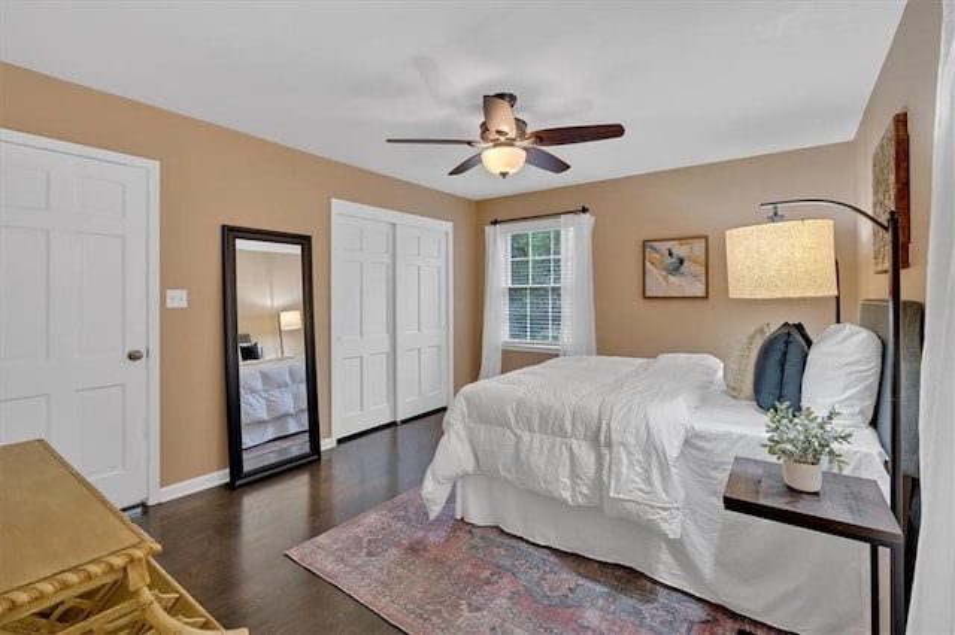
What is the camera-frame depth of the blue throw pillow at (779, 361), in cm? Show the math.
Opposite edges: (785, 322), (769, 410)
True size across the view: about 40.3 cm
Size in pixels = sqrt((785 - 769)^2 + (410 - 322)^2) = 89 px
Focal length: about 460 px
Depth = focal length * true size / size in pixels = 460 * 40.3 / 89 = 208.3 cm
